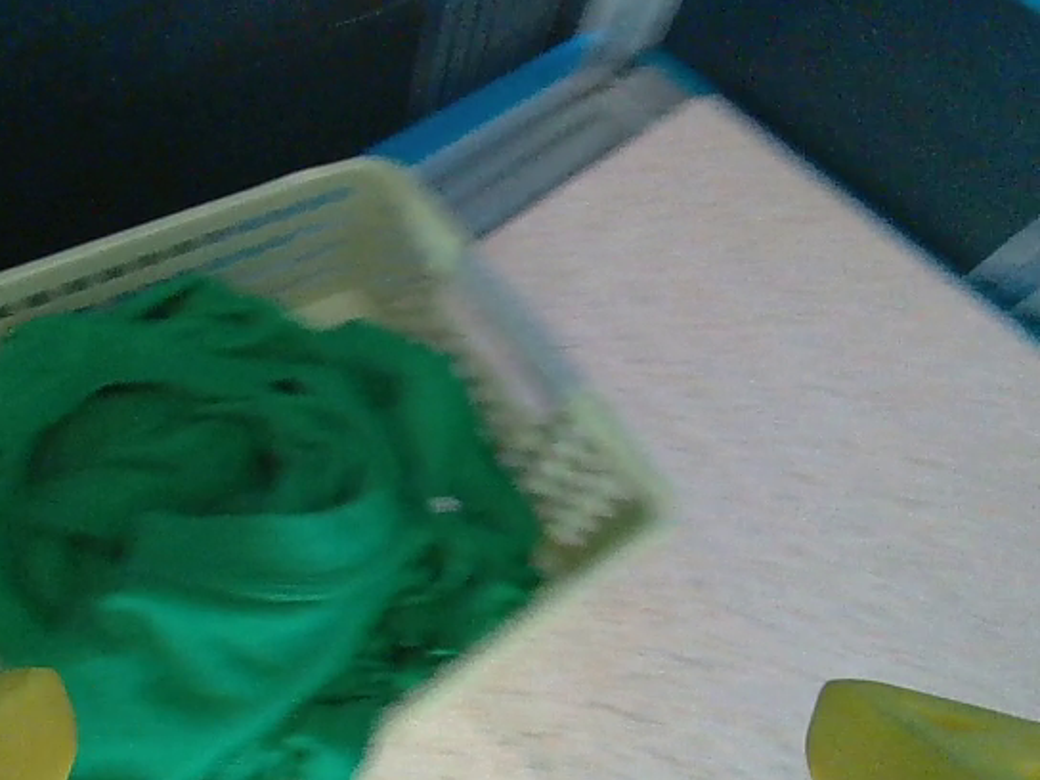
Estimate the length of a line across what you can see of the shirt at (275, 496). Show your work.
True size ≈ 19.8 cm
Edges: (10, 666), (461, 377)
Size in the image = √((461 - 10)² + (666 - 377)²) = 536 px
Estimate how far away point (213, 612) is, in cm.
19.8
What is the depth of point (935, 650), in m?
0.364
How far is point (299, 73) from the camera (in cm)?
37.4
